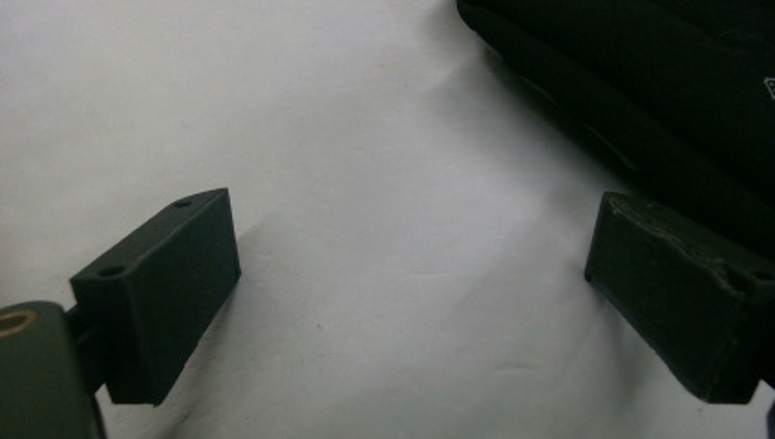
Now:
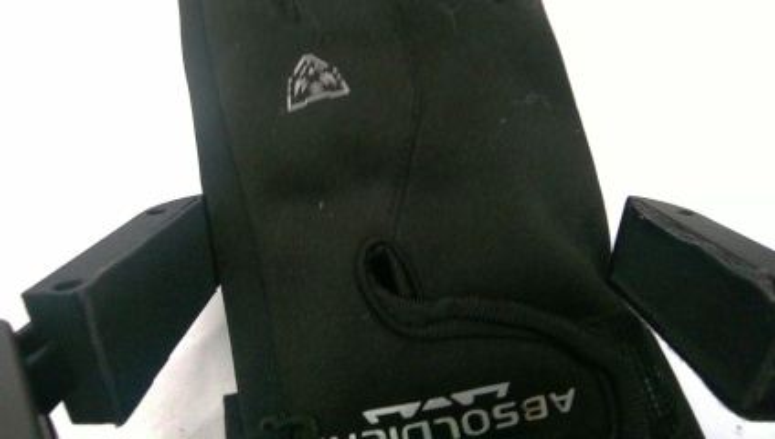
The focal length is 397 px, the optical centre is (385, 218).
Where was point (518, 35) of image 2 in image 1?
out of view
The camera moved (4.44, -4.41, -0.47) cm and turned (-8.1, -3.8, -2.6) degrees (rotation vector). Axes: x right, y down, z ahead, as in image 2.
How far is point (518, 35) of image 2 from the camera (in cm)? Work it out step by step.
Match in image 1: out of view, so can't triangulate
Estimated depth ≈ 11.2 cm
